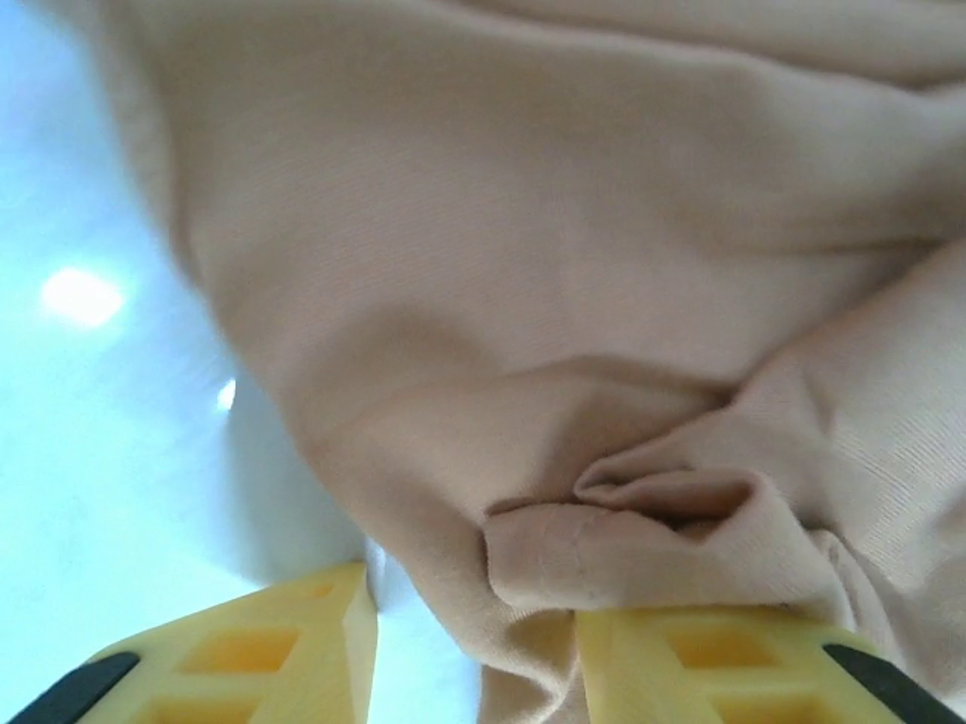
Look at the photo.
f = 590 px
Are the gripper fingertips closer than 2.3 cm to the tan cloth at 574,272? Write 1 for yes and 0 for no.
0
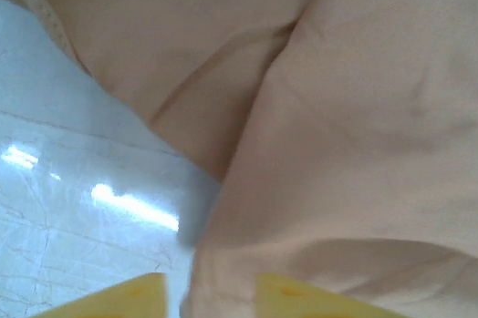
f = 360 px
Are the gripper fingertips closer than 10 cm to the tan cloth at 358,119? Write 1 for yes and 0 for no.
1
